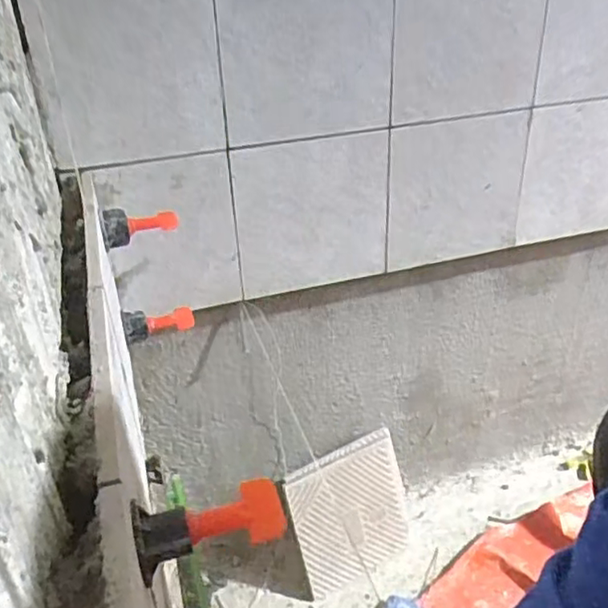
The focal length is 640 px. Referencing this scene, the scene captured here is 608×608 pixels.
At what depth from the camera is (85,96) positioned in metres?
0.481

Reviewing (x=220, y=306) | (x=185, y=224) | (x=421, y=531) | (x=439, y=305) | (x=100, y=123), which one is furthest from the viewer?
(x=421, y=531)

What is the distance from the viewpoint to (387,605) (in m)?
0.733

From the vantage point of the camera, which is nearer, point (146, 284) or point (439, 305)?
point (146, 284)

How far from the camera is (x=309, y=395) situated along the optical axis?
742 mm

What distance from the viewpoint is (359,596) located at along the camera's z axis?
757mm

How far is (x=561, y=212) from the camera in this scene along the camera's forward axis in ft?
2.245

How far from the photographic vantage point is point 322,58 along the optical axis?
21.12 inches

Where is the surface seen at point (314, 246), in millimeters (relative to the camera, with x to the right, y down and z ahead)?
(10, -55, 616)

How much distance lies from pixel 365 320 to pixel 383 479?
21.4 cm

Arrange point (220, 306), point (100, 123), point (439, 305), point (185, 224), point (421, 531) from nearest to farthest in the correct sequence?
point (100, 123)
point (185, 224)
point (220, 306)
point (439, 305)
point (421, 531)

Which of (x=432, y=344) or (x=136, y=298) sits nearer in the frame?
(x=136, y=298)

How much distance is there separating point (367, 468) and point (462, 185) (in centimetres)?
35.4

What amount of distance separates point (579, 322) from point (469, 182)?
0.302 metres

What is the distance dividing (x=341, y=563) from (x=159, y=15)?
61.5 cm

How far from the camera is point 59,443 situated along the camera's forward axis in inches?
9.40

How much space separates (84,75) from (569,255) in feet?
1.865

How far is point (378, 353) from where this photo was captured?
74.3 cm

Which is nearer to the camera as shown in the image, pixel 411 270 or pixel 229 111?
pixel 229 111

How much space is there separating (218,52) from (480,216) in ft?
1.056

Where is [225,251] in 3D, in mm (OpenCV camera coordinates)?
(-72, -48, 589)

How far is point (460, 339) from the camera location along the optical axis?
77.5 centimetres

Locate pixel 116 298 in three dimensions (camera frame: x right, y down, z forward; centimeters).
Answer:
(-16.6, -0.5, 56.5)
